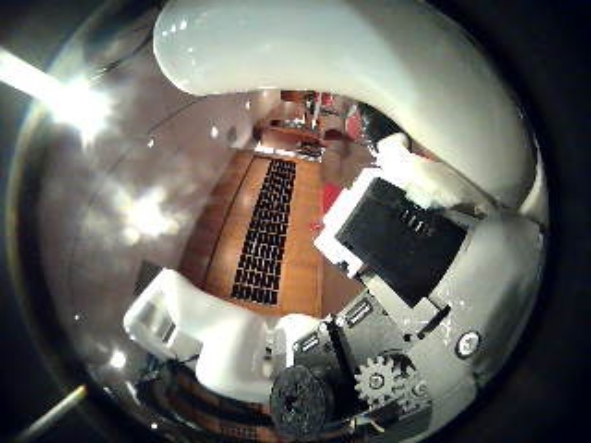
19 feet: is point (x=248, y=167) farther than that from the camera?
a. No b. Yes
a
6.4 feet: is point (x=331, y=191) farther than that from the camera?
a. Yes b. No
b
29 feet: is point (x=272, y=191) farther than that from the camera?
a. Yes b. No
b
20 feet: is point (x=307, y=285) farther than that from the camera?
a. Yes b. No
b
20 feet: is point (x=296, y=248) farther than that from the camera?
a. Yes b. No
b
